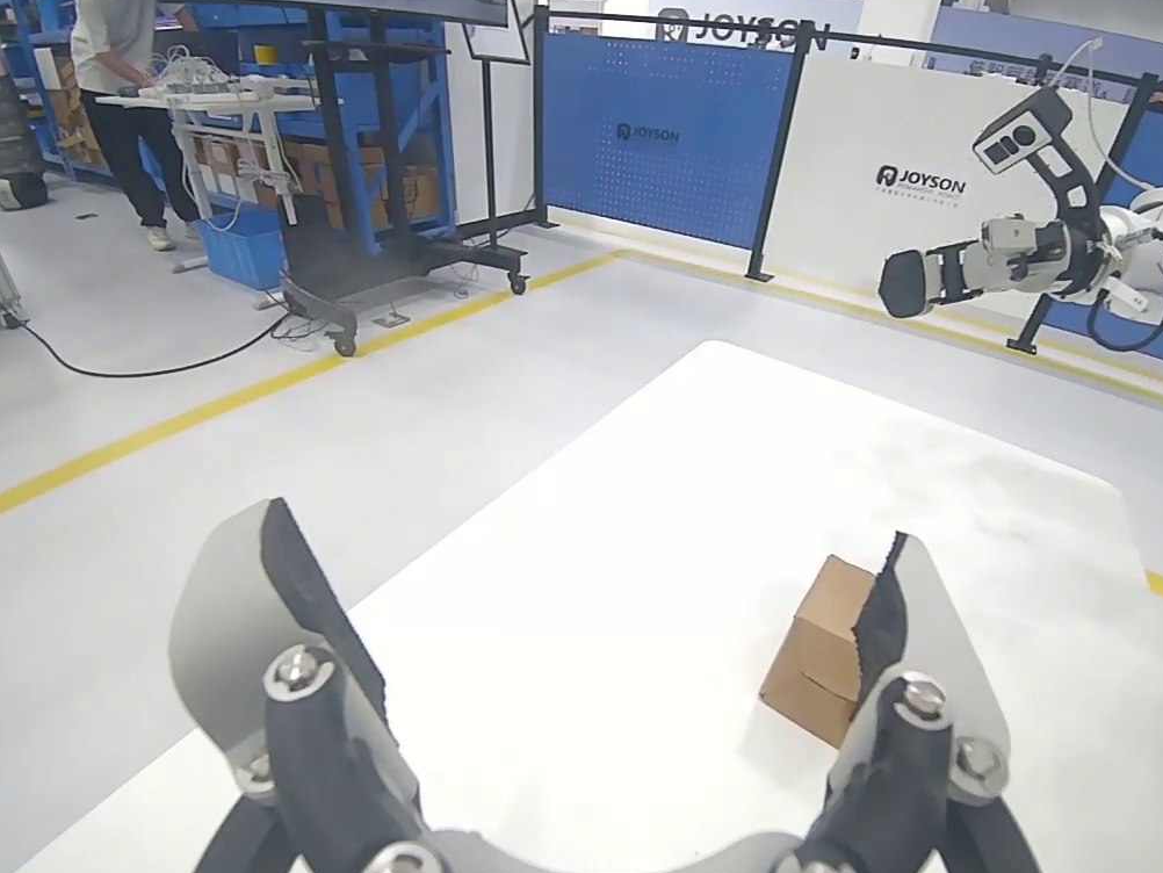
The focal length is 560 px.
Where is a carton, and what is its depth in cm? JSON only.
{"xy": [817, 647], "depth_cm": 34.1}
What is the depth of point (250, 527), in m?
0.10
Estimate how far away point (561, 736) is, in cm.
35.2
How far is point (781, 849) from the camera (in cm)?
6.3
